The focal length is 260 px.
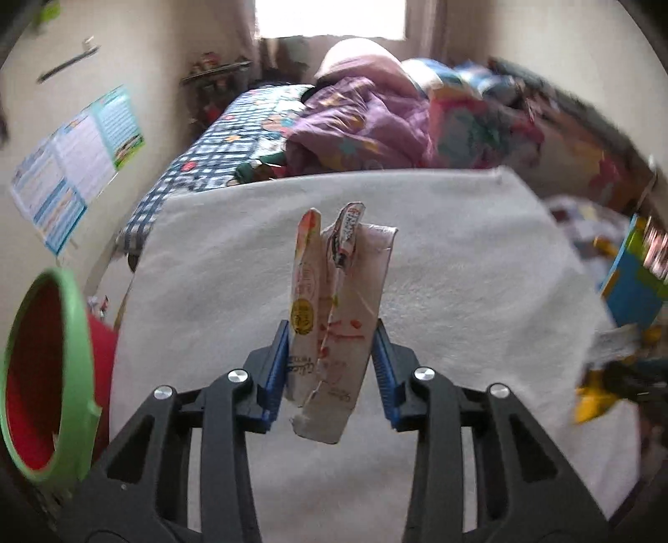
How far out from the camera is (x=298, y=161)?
818 millimetres

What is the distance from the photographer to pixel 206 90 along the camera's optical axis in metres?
2.014

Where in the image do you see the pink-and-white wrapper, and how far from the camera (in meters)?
[338, 318], 0.101 meters

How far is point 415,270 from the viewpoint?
219 millimetres

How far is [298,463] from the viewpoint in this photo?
12.5 cm

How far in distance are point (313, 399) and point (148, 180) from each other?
2283mm

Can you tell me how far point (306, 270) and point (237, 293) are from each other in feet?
0.400

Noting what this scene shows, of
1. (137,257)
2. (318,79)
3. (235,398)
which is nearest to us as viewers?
(235,398)

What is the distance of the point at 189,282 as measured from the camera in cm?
21.0

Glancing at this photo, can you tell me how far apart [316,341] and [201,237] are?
20.4 centimetres

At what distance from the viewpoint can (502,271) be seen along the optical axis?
216 millimetres

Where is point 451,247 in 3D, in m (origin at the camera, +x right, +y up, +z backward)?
(0.118, 0.015, -0.235)

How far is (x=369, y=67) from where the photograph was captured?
1.123 metres

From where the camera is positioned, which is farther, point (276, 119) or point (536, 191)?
point (276, 119)

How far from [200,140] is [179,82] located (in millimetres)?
1491

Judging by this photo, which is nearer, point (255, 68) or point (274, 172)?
point (274, 172)

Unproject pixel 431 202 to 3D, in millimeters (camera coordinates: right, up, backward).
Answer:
(115, 68, -275)

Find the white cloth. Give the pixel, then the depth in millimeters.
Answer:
(459,272), 216 millimeters

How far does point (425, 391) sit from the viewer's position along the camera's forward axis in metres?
0.069
